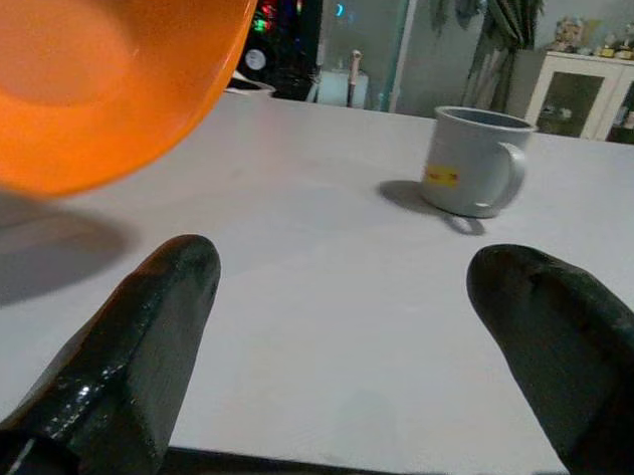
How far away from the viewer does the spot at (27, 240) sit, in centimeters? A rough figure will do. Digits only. 23
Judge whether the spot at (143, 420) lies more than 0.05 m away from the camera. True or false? True.
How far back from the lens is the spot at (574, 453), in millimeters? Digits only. 71
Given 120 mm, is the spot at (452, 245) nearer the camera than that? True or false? False.
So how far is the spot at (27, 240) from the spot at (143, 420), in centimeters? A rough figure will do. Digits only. 22
